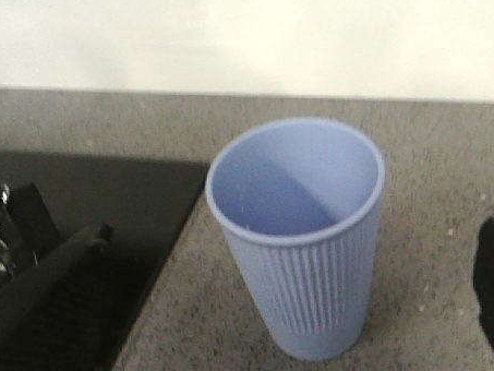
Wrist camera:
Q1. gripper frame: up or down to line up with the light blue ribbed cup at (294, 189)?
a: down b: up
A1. a

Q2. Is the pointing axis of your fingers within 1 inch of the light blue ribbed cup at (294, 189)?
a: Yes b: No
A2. b

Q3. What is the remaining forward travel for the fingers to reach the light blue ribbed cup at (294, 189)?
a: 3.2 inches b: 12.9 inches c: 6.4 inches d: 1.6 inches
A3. c

